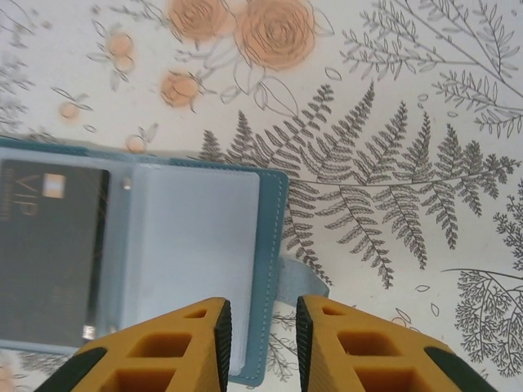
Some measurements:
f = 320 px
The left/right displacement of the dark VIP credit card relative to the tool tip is one hundred three millimetres to the left.
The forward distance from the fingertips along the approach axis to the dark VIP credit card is fifty-six millimetres.
